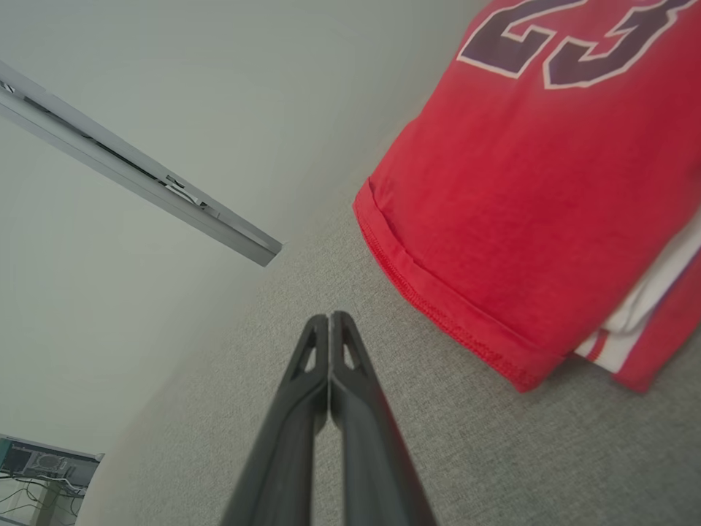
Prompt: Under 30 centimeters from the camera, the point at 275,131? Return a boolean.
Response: False

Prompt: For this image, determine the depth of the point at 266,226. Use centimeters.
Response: 76.5 centimeters.

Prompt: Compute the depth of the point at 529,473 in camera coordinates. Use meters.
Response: 0.149 meters.

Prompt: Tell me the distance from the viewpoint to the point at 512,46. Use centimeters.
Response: 19.7 centimeters.

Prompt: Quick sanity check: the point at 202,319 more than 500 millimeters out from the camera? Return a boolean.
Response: True

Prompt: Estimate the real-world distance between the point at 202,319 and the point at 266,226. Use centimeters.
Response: 30.4 centimeters.

